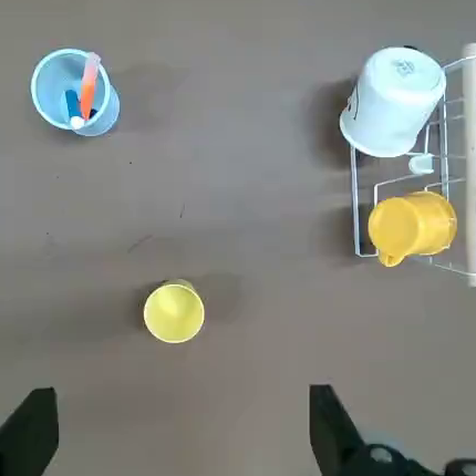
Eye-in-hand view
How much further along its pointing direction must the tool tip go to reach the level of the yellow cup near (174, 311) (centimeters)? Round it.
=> approximately 43 cm
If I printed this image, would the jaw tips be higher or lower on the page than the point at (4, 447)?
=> higher
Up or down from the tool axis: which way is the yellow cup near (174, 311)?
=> down
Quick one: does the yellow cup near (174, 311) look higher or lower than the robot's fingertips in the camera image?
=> higher
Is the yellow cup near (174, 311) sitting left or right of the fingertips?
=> left
